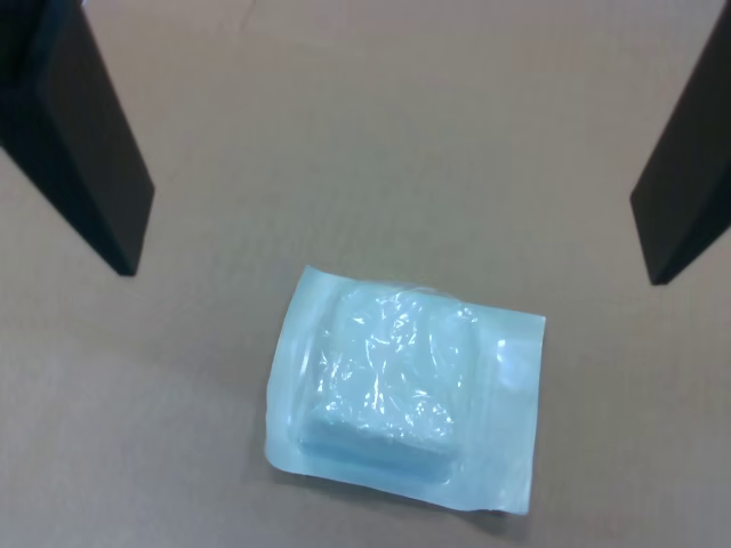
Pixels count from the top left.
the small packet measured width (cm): 8.8
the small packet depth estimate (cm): 20.8
